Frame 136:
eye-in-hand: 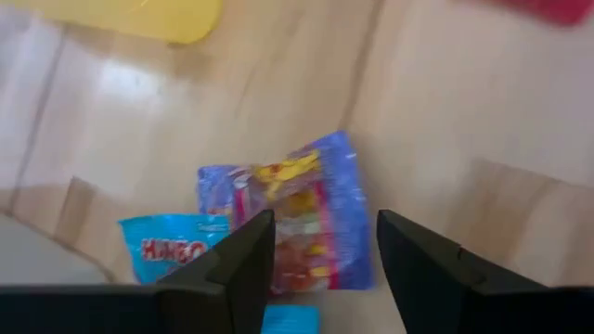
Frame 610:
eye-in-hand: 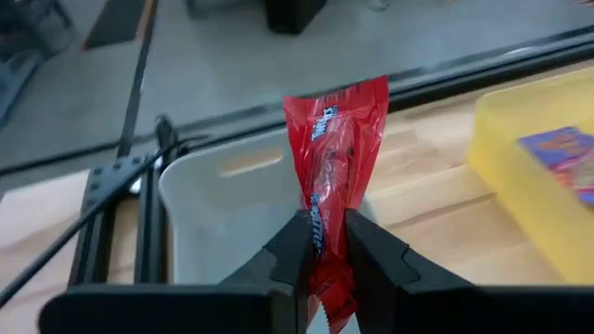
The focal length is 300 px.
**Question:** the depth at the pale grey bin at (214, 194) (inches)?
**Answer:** ~10.5 inches

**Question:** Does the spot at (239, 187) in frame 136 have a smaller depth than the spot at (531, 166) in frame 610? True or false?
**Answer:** true

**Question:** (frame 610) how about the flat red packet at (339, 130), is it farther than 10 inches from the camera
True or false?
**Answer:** false

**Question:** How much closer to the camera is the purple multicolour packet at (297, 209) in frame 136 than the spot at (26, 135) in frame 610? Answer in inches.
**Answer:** 63.4 inches

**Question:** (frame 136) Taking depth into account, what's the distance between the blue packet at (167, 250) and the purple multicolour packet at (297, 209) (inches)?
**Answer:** ~2.8 inches

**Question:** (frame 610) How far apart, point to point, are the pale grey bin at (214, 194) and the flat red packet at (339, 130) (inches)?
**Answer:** ~6.9 inches

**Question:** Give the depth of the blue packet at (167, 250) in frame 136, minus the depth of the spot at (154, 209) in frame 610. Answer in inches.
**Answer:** -5.1 inches

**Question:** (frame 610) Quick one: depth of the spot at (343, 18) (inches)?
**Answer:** ~89.3 inches

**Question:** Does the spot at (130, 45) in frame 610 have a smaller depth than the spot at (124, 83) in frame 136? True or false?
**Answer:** false

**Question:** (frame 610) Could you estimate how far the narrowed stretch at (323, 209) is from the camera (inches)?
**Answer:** ~4.0 inches

